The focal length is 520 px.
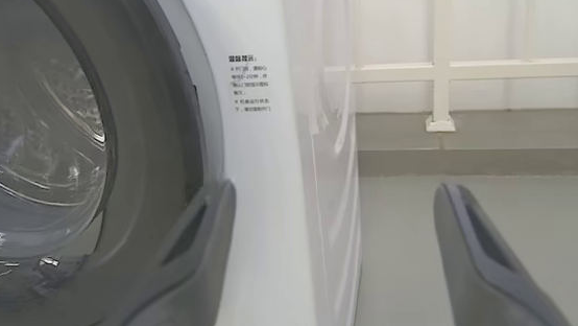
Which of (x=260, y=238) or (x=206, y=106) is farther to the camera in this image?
(x=260, y=238)

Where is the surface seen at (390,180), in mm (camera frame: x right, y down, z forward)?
(234, 41, 1189)

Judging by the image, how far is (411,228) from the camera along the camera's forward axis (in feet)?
3.348

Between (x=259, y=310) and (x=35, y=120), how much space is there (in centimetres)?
28.0

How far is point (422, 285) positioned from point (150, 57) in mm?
680

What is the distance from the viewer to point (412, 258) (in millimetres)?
941

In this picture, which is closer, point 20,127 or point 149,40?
point 149,40

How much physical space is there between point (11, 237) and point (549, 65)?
1.112 m

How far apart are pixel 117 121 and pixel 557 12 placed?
110.0 centimetres

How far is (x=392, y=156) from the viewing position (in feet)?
3.929

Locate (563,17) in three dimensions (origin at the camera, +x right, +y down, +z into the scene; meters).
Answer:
(0.638, -0.336, 1.135)

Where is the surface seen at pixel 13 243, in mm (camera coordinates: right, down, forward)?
(-277, 80, 538)

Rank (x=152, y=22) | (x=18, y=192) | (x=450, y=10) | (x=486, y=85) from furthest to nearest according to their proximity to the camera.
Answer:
1. (x=486, y=85)
2. (x=450, y=10)
3. (x=18, y=192)
4. (x=152, y=22)

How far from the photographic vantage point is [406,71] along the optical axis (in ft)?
3.890

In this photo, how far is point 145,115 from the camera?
14.82 inches

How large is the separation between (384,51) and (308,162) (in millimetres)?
869

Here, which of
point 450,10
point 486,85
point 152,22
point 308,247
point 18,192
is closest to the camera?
point 152,22

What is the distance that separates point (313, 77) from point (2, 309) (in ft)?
1.208

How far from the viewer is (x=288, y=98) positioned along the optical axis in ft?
1.292

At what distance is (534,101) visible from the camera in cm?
129.8

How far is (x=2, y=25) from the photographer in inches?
17.80

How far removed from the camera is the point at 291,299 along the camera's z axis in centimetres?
48.1
